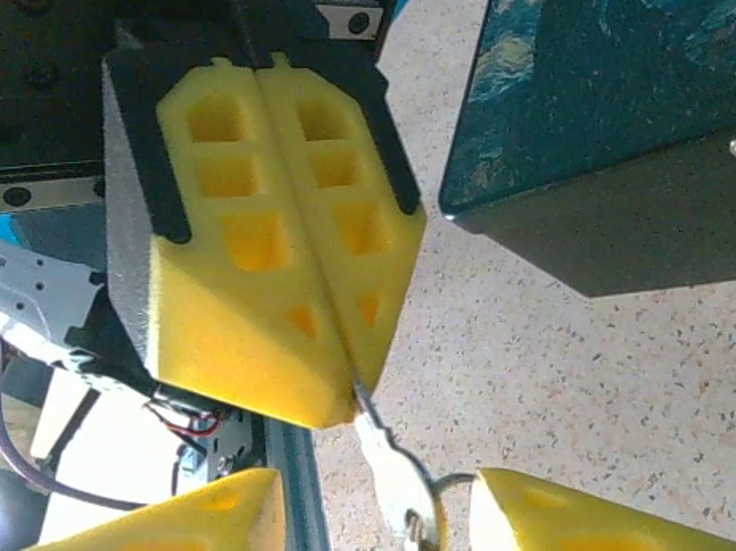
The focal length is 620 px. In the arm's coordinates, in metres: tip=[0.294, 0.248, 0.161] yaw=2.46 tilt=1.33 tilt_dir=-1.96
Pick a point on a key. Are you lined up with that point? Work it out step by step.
Key: pixel (395, 472)
Where the gripper would land, going straight down: (382, 501)
Error right in the image ≈ 0.004 m
Error up in the image ≈ 0.003 m
Image right, in the arm's axes = (cos(yaw), sin(yaw)) = (cos(2.46), sin(2.46)) = (-0.777, 0.630)
Image up, in the arm's axes = (-sin(yaw), cos(yaw)) = (-0.630, -0.777)
Move = error right * image right + error up * image up = 0.004 * (-0.777, 0.630) + 0.003 * (-0.630, -0.777) = (-0.005, 0.000) m
Target = tip + move = (0.294, 0.248) + (-0.005, 0.000) = (0.289, 0.248) m
Length of the move = sqrt((-0.005)^2 + 0.000^2) = 0.005 m
Lined up (within 0.02 m)? 0.005 < 0.02, so yes
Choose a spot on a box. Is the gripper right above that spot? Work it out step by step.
Box: pixel (620, 119)
Where the gripper would land, going straight down: (382, 501)
Error right in the image ≈ 0.038 m
Error up in the image ≈ 0.117 m
Image right, in the arm's axes = (cos(yaw), sin(yaw)) = (cos(2.46), sin(2.46)) = (-0.777, 0.630)
Image up, in the arm's axes = (-sin(yaw), cos(yaw)) = (-0.630, -0.777)
Move = error right * image right + error up * image up = 0.038 * (-0.777, 0.630) + 0.117 * (-0.630, -0.777) = (-0.103, -0.067) m
Target = tip + move = (0.294, 0.248) + (-0.103, -0.067) = (0.191, 0.181) m
Length of the move = sqrt((-0.103)^2 + (-0.067)^2) = 0.123 m
Lined up (within 0.02 m)? 0.123 >= 0.02, so no
